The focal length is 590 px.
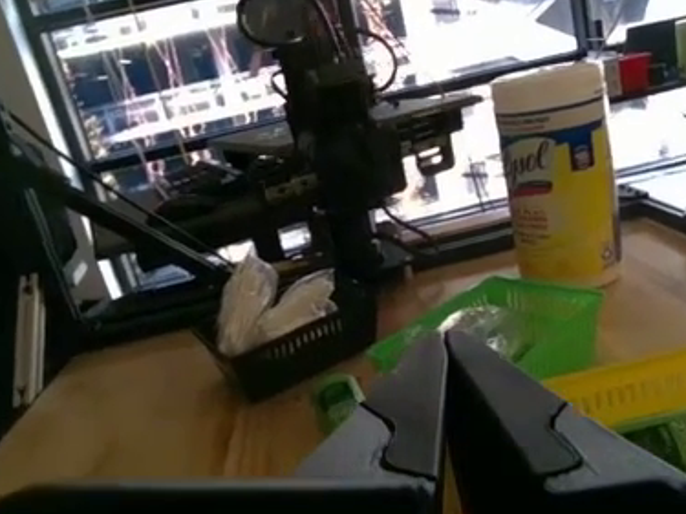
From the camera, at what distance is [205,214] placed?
3.501 ft

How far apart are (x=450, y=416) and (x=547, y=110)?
488 millimetres

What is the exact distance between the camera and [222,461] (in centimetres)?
45.1

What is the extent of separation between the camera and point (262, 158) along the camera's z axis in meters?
1.14

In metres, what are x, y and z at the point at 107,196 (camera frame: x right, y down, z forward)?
(-0.287, -0.074, 0.751)

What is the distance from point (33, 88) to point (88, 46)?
393mm

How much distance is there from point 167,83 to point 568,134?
3212 millimetres

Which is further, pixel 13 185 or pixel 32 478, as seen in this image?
pixel 13 185

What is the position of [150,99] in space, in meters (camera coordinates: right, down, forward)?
(-1.069, -0.883, 3.406)

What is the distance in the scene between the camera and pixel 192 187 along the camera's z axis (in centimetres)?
115.0

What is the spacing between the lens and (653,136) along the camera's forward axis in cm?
326.1

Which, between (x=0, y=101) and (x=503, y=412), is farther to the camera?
(x=0, y=101)

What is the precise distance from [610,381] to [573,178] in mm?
250

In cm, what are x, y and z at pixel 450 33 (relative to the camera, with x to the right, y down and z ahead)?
(63.9, -131.2, 342.1)

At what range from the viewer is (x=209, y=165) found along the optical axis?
4.304 ft

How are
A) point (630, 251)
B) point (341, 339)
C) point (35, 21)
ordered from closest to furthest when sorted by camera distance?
point (341, 339)
point (630, 251)
point (35, 21)

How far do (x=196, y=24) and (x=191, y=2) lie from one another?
11.5 cm

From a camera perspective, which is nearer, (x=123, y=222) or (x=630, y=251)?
(x=630, y=251)

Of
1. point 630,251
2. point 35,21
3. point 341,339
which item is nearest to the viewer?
point 341,339

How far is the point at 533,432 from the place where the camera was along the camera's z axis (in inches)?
2.57

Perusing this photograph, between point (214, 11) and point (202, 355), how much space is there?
119.93 inches

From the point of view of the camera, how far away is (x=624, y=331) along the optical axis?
47.7cm

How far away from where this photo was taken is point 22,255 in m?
0.70
